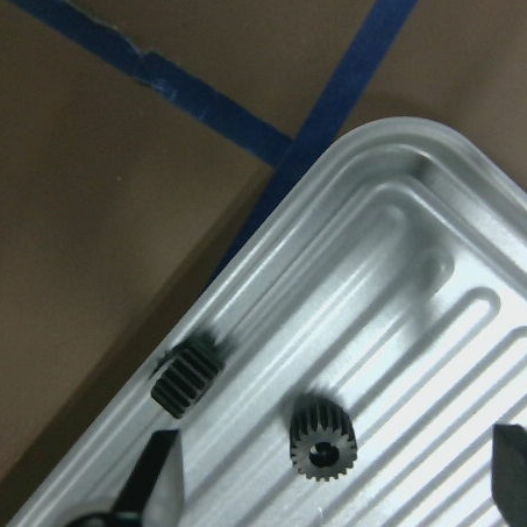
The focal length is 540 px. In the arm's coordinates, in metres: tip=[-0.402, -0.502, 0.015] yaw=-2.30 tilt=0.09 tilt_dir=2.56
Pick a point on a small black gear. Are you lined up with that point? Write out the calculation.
Small black gear: at (321, 431)
Spot straight below the gripper: (331, 427)
Offset right in the image: about -0.003 m
Offset up in the image: about -0.001 m
Image right, in the arm's axes = (cos(yaw), sin(yaw)) = (cos(-2.30), sin(-2.30)) = (-0.666, -0.746)
Image up, in the arm's axes = (-sin(yaw), cos(yaw)) = (0.746, -0.666)
Move = offset right * image right + offset up * image up = -0.003 * (-0.666, -0.746) + (-0.001) * (0.746, -0.666) = (0.001, 0.003) m
New position = tip + move = (-0.402, -0.502) + (0.001, 0.003) = (-0.401, -0.499) m
Length of the move = sqrt(0.001^2 + 0.003^2) = 0.003 m
Lined up (within 0.02 m)? 0.003 < 0.02, so yes
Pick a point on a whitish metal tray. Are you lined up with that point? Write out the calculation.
Whitish metal tray: at (406, 289)
Spot straight below the gripper: (331, 427)
Offset right in the image: about 0.025 m
Offset up in the image: about 0.041 m
Image right, in the arm's axes = (cos(yaw), sin(yaw)) = (cos(-2.30), sin(-2.30)) = (-0.666, -0.746)
Image up, in the arm's axes = (-sin(yaw), cos(yaw)) = (0.746, -0.666)
Move = offset right * image right + offset up * image up = 0.025 * (-0.666, -0.746) + 0.041 * (0.746, -0.666) = (0.014, -0.046) m
New position = tip + move = (-0.402, -0.502) + (0.014, -0.046) = (-0.388, -0.548) m
Length of the move = sqrt(0.014^2 + (-0.046)^2) = 0.048 m
Lined up (within 0.02 m)? 0.048 >= 0.02, so no
